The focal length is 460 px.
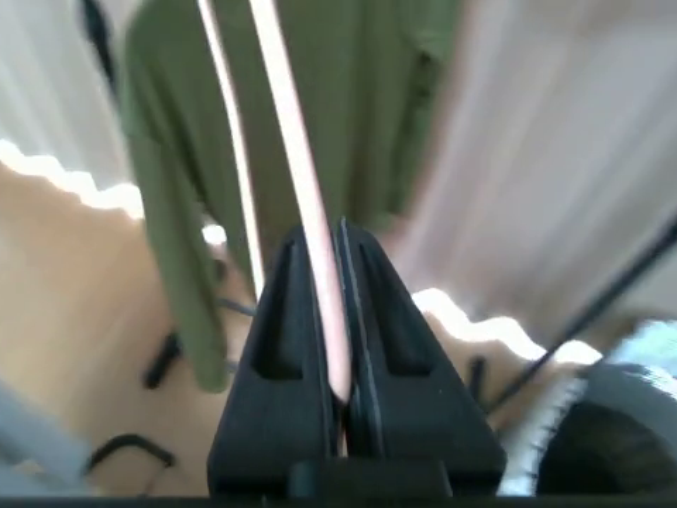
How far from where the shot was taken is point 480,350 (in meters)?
1.170

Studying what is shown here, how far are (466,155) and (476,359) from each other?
0.568 m

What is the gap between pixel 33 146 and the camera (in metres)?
1.035

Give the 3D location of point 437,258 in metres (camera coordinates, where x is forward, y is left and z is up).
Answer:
(1.062, -0.222, -0.012)

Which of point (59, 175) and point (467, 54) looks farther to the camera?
point (59, 175)

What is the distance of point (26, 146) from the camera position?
104.4cm

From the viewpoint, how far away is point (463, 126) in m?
0.763

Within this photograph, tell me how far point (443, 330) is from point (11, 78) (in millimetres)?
1128

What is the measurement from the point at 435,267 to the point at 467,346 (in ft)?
0.775

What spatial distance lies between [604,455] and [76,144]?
4.256 ft

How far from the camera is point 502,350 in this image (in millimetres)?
1182

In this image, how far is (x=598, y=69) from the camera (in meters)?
0.646

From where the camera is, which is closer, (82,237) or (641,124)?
(641,124)

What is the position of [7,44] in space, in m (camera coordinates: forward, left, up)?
(0.787, 0.615, 0.392)

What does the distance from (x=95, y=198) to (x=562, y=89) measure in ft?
3.650

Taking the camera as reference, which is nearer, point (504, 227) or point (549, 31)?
point (549, 31)

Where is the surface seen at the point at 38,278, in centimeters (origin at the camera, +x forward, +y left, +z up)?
(107.1, 75.0, -6.2)

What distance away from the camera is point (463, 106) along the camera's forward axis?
734mm

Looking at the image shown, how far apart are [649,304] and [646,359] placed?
21.8cm

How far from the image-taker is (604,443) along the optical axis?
37.21 inches

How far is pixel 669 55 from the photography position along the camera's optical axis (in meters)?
0.612
